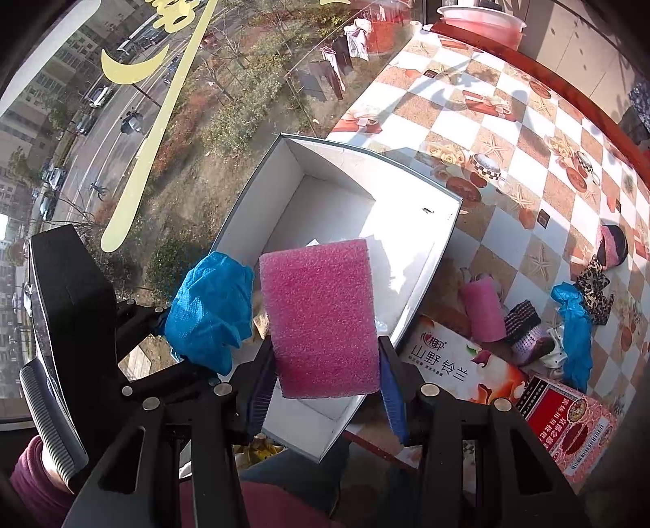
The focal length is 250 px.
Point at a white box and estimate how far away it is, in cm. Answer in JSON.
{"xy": [326, 191], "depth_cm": 32.1}
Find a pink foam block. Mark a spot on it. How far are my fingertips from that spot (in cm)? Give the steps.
Where the fingertips would meet: at (329, 346), depth ≈ 12.9 cm
Pink foam block: at (317, 290), depth ≈ 10.6 cm
Forward = object depth − fingertip depth = 10.6 − 12.9 = -2.3 cm
Right of the fingertips ≈ -0.6 cm
Down from the fingertips ≈ -3.1 cm
Distance = √(forward² + right² + down²) = √((-2.3)² + (-0.6)² + (-3.1)²) = 3.9 cm
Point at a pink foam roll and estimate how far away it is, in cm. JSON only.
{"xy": [479, 295], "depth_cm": 23.1}
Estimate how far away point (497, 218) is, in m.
0.27
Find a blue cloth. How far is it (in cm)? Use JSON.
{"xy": [211, 312], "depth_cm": 13.6}
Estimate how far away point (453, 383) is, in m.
0.20
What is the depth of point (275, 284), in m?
0.11
